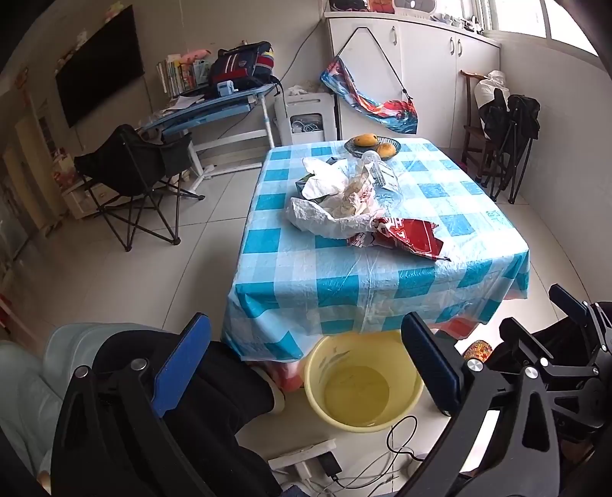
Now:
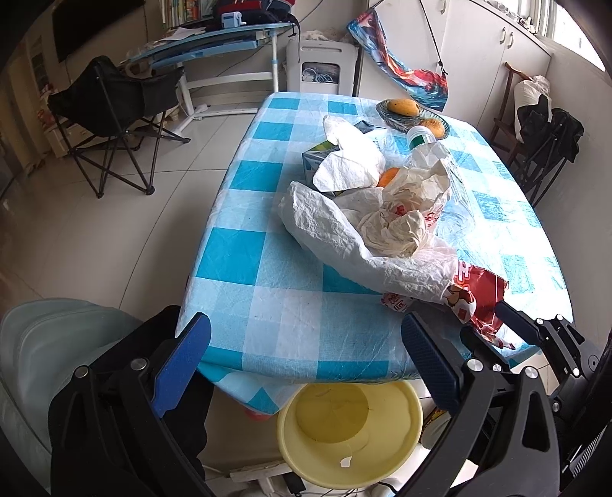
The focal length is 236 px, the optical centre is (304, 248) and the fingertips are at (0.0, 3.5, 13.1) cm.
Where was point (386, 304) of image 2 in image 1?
[350, 245]
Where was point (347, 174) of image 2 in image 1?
[321, 188]
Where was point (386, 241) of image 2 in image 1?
[343, 213]
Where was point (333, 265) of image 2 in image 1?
[318, 232]
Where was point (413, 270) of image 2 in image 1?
[354, 218]
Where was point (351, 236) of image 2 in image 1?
[323, 213]
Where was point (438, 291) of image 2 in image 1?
[368, 223]
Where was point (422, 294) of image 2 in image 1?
[361, 227]
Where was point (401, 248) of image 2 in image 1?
[349, 213]
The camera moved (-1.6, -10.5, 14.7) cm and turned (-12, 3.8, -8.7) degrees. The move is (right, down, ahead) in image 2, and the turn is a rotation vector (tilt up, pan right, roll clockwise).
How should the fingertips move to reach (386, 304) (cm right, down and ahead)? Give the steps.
In image 1: (350, 245)
Lens distortion: small
Without the rotation = (350, 245) rotated by (12, -3.8, 8.7) degrees = (338, 201)
Disparity in y = 201 - 304 = -103 px
Pixels from centre = 201 - 248 = -47 px
Depth = (focal length × move down - pixels from centre × move ahead) / disparity = (236 × (-10.5) - (-47) × 14.7) / (-103) = (-2478 - (-690.9)) / (-103) = -1787.1 / (-103) = 17.4 cm
Right of the camera ≈ 6.4 cm
Down from the camera ≈ 4.4 cm
From the fingertips = (right, down, depth) - fingertips = (6.4, 4.4, 17.4) - (0.0, 3.5, 13.1) = (6.4, 0.9, 4.3) cm
Between the fingers? no
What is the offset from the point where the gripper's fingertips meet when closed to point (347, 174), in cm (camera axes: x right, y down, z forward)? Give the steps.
In image 1: (321, 188)
Lens distortion: small
Without the rotation = (321, 188) rotated by (12, -3.8, 8.7) degrees = (320, 135)
Disparity in y = 135 - 174 = -39 px
Pixels from centre = 135 - 248 = -113 px
Depth = (focal length × move down - pixels from centre × move ahead) / disparity = (236 × (-10.5) - (-113) × 14.7) / (-39) = (-2478 - (-1661.1)) / (-39) = -816.9 / (-39) = 20.9 cm
Right of the camera ≈ 4.1 cm
Down from the camera ≈ -6.9 cm
From the fingertips = (right, down, depth) - fingertips = (4.1, -6.9, 20.9) - (0.0, 3.5, 13.1) = (4.1, -10.4, 7.8) cm
Between the fingers? no
